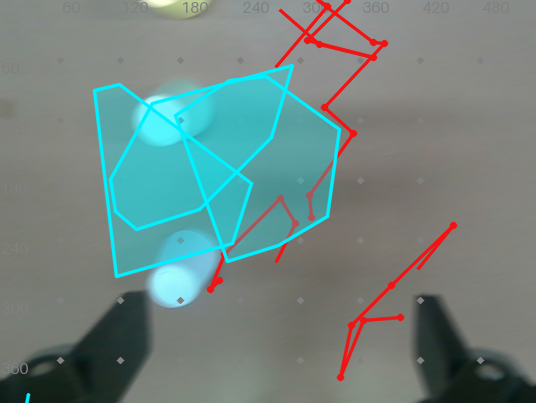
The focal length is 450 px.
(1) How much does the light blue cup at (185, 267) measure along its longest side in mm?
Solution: 103
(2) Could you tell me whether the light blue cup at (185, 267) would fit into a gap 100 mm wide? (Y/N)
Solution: Y
